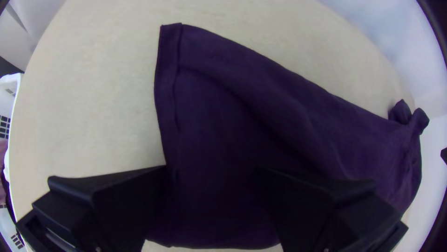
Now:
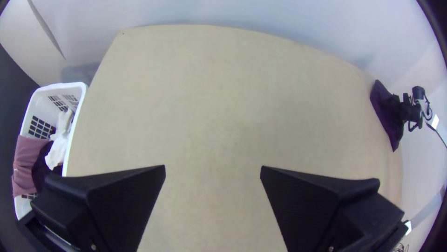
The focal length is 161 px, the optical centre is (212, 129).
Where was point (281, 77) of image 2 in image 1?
[343, 65]
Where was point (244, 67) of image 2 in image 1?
[283, 30]
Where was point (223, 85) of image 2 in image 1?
hidden
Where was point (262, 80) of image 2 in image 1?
[319, 67]
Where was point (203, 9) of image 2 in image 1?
out of view
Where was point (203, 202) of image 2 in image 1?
out of view
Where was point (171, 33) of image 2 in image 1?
out of view
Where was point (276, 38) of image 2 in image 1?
out of view
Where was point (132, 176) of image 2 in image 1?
on the gripper
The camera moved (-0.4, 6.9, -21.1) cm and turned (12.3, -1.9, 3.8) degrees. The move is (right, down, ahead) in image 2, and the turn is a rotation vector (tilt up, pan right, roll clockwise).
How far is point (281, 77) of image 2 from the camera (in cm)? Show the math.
Match in image 1: (343, 65)
Lens distortion: too large to triangulate
Depth: about 36.3 cm
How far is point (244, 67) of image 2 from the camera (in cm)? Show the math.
Match in image 1: (283, 30)
Lens distortion: too large to triangulate
Depth: about 36.4 cm
